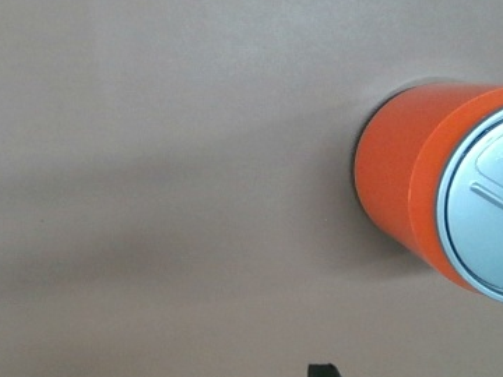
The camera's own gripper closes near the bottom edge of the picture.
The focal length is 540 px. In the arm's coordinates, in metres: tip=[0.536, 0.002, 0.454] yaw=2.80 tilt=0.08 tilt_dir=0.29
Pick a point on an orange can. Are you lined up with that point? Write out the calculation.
Orange can: pixel (499, 182)
Where the gripper would land: (196, 164)
Error right in the picture ≈ 0.236 m
Error up in the picture ≈ 0.012 m (measured parallel to the ground, though from here the point appears below the landing spot)
Picture right, in the arm's axes = (cos(yaw), sin(yaw)) = (cos(2.80), sin(2.80)) = (-0.942, 0.335)
Picture up, in the arm's axes = (-sin(yaw), cos(yaw)) = (-0.335, -0.942)
Move = error right * picture right + error up * picture up = 0.236 * (-0.942, 0.335) + 0.012 * (-0.335, -0.942) = (-0.226, 0.068) m
Target = tip + move = (0.536, 0.002) + (-0.226, 0.068) = (0.310, 0.070) m
Length of the move = sqrt((-0.226)^2 + 0.068^2) = 0.236 m
Lined up (within 0.02 m)? 0.236 >= 0.02, so no
